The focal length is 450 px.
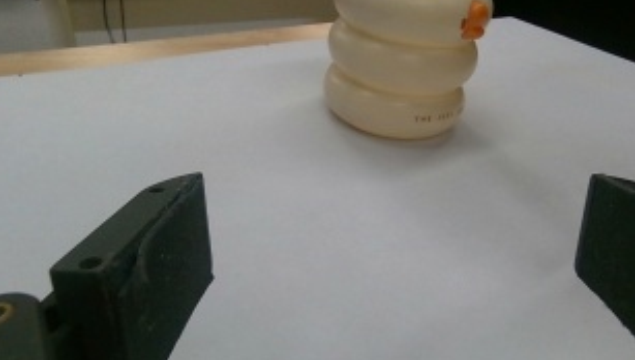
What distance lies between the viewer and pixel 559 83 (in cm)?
43.1

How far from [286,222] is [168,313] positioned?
5.85 inches

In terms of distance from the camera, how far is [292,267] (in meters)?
0.204

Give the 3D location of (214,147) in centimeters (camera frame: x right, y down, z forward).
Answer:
(-6.3, -1.9, 28.1)

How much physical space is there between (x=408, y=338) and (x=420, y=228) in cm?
7.1

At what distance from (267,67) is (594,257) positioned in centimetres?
33.7

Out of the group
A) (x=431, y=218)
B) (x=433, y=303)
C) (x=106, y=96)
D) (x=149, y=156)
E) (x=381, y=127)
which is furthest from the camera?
(x=106, y=96)

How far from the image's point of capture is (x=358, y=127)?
30.7 centimetres

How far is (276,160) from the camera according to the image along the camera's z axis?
275mm

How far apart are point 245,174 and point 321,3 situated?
60.11 inches

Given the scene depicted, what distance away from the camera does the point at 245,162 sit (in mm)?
271

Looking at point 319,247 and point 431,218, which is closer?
point 319,247

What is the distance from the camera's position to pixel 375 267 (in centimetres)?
20.8

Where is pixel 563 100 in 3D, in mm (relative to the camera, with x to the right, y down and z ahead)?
(225, -73, 396)

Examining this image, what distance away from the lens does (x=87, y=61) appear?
414mm

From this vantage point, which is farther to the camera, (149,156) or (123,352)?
(149,156)

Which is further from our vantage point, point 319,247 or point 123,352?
point 319,247

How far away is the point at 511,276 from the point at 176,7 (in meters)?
1.486

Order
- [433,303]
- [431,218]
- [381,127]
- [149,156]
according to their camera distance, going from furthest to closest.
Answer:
[381,127]
[149,156]
[431,218]
[433,303]

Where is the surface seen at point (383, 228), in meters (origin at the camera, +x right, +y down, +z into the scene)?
(0.035, 0.025, 0.231)

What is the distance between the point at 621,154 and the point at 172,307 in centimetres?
35.4

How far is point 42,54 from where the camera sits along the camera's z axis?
0.415m

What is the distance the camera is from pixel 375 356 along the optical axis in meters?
0.169
